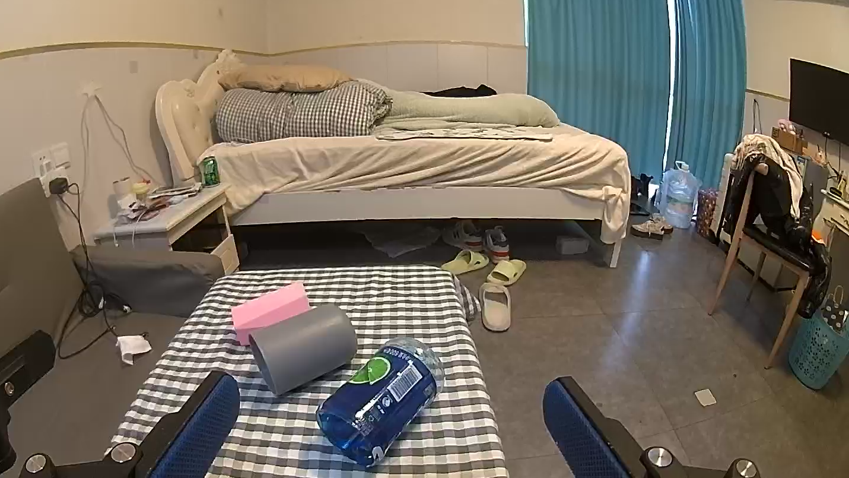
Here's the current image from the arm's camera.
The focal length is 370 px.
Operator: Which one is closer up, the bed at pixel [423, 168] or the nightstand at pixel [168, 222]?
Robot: The nearer one is the nightstand.
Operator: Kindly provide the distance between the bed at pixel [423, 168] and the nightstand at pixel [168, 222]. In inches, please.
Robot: Just about 38.7 in.
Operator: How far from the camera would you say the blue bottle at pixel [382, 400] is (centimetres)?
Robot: Roughly 27.5 cm.
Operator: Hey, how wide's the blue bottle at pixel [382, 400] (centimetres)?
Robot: My estimate is 6.2 cm.
